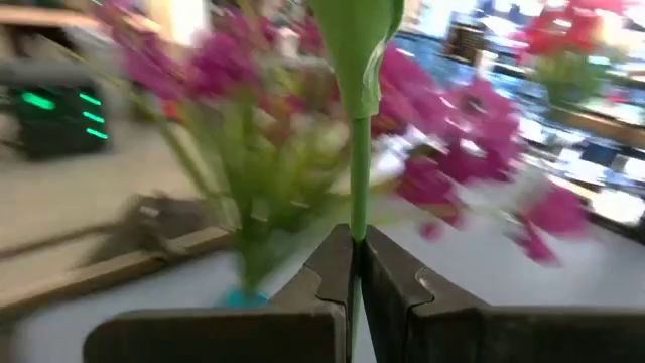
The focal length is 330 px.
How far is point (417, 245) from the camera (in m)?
0.510
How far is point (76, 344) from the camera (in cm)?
29.8
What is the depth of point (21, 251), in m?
1.573
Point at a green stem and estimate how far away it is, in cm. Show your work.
Location: (361, 139)
Edges: (358, 243), (362, 118)
Span in the image = √((362 - 358)² + (243 - 118)²) = 125 px
Actual span ≈ 3.5 cm
Depth = focal length × actual span / span in the image = 330 × 3.5 / 125 = 9.2 cm
